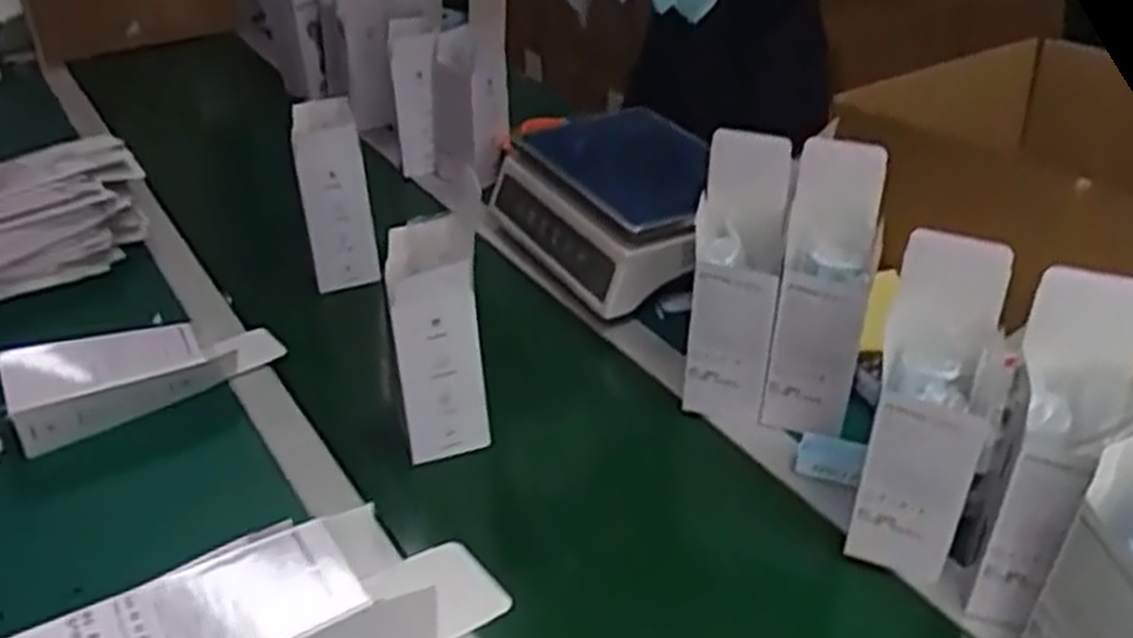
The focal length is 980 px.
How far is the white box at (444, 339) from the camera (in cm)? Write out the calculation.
Edge pixels: (424, 219), (444, 459)
Real span: about 20.5 cm
Apparent span = sqrt((444 - 424)^2 + (459 - 219)^2) = 241 px
Depth = focal length * real span / apparent span = 980 * 20.5 / 241 = 83.4 cm
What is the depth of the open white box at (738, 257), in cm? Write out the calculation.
Edge pixels: (751, 133), (719, 416)
Real span: about 24.9 cm
Apparent span = sqrt((751 - 719)^2 + (416 - 133)^2) = 285 px
Depth = focal length * real span / apparent span = 980 * 24.9 / 285 = 85.6 cm
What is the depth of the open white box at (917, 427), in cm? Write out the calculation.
Edge pixels: (975, 237), (912, 578)
Real span: about 24.8 cm
Apparent span = sqrt((975 - 912)^2 + (578 - 237)^2) = 347 px
Depth = focal length * real span / apparent span = 980 * 24.8 / 347 = 70.0 cm
